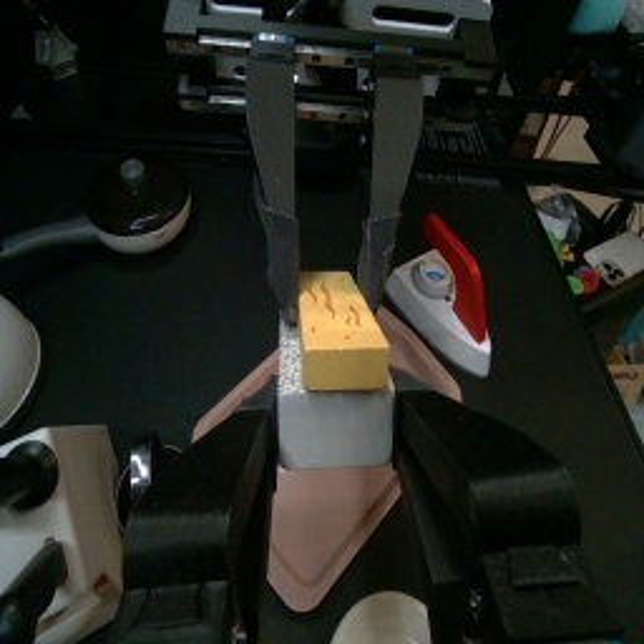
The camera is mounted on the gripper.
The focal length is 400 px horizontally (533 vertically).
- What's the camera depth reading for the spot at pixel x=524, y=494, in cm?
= 7.3
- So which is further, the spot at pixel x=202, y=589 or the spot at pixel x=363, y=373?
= spot at pixel x=363, y=373
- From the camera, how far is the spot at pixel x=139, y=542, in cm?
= 7.0
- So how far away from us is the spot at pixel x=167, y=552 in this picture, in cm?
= 6.9
